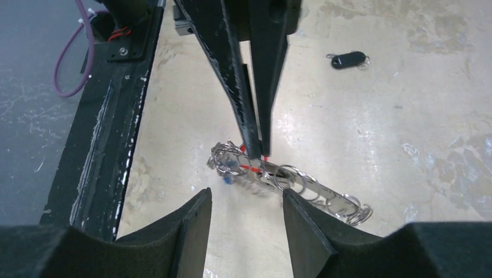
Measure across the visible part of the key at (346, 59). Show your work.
Actual span ~ 5.3 cm
Endpoints: (331, 61), (368, 58)
Span in pixels = sqrt((368 - 331)**2 + (61 - 58)**2) = 37 px
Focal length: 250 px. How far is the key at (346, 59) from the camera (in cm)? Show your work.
Depth = focal length * actual span / span in pixels = 250 * 5.3 / 37 = 35.8 cm
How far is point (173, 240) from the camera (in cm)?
7.2
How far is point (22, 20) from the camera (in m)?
0.52
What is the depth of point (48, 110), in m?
0.41
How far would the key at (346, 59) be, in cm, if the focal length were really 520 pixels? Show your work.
Depth = focal length * actual span / span in pixels = 520 * 5.3 / 37 = 74.5 cm
